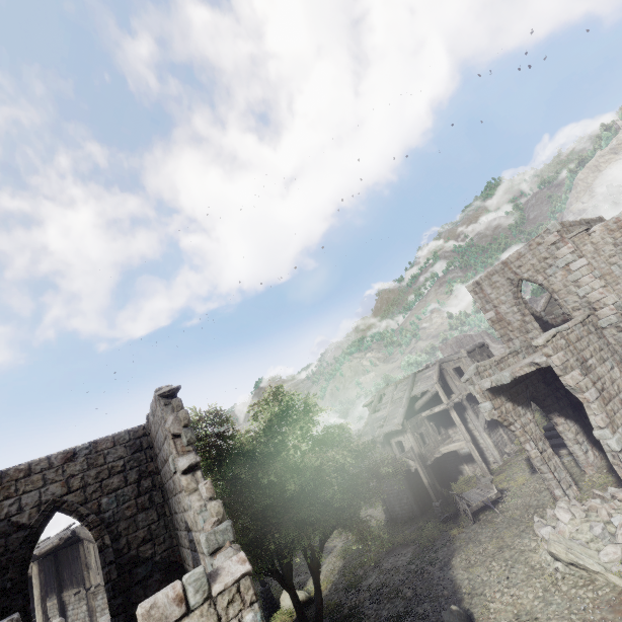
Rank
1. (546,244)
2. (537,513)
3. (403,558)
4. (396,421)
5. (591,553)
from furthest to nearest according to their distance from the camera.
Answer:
1. (396,421)
2. (403,558)
3. (546,244)
4. (537,513)
5. (591,553)

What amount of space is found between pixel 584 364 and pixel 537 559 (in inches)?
308

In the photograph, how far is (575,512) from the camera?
1193 centimetres

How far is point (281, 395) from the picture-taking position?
15.4 meters

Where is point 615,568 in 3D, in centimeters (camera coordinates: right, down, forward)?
(933, 791, 967)

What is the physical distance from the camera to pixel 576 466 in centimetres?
1637

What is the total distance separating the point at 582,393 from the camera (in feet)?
40.8

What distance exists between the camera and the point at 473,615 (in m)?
11.2

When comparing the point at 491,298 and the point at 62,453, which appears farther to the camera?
the point at 491,298

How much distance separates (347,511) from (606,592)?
8.18 metres

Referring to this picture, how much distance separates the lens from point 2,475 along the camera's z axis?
872 cm

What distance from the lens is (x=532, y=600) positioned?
10.5 metres

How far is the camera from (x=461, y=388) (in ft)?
82.3

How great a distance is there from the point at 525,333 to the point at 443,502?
11.9m

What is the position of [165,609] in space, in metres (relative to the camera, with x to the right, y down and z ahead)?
(-2.13, 4.40, 4.76)

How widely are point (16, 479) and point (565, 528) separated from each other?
18009 mm

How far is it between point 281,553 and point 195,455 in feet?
29.9

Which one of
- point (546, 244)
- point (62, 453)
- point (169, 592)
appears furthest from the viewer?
point (546, 244)

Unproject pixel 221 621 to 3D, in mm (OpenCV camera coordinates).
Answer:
(-1378, 4804, 4972)

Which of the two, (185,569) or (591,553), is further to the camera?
(591,553)

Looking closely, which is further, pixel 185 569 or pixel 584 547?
pixel 584 547

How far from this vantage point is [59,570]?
1853 cm

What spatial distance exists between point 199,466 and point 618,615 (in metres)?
11.9
